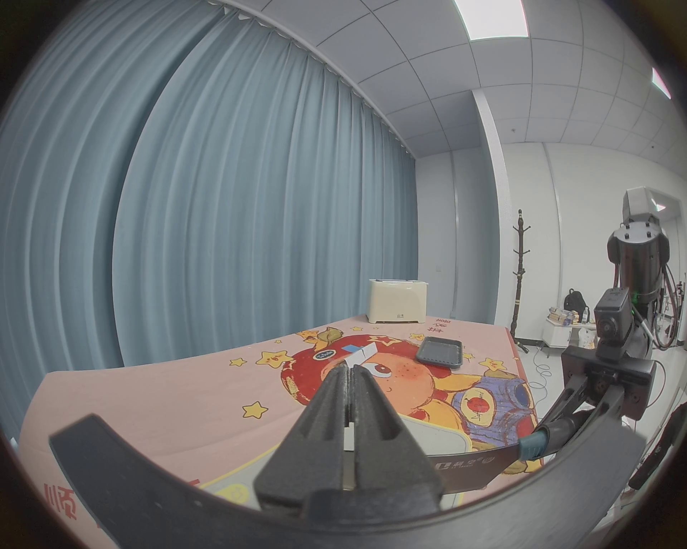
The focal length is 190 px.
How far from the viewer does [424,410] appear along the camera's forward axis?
226mm

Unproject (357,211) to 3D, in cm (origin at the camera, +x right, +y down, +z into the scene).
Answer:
(13.0, -55.2, 159.7)

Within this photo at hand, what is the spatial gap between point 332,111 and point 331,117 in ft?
0.260

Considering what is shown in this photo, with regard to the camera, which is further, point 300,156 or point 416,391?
point 300,156

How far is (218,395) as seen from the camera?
22.8cm

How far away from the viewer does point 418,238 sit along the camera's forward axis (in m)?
2.845

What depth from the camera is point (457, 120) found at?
169.1cm

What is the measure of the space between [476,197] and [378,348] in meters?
2.833

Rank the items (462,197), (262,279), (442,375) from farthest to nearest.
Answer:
(462,197) → (262,279) → (442,375)

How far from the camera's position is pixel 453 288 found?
98.14 inches

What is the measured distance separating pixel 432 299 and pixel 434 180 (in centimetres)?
190.3

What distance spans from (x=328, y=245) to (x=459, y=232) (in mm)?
2134

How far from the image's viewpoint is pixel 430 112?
66.54 inches

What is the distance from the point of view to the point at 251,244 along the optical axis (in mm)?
876

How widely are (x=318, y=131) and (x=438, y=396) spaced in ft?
5.277

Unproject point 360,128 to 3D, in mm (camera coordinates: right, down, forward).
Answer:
(175, -1469, 1591)

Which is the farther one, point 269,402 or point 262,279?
point 262,279

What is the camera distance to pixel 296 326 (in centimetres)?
115.9

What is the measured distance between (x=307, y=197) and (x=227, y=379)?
1.132m

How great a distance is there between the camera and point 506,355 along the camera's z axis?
35.7 centimetres

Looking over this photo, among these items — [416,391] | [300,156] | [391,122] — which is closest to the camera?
[416,391]

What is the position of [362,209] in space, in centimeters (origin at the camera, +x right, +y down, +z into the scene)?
(17.6, -57.8, 163.9)

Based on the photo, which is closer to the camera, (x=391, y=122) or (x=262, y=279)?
(x=262, y=279)
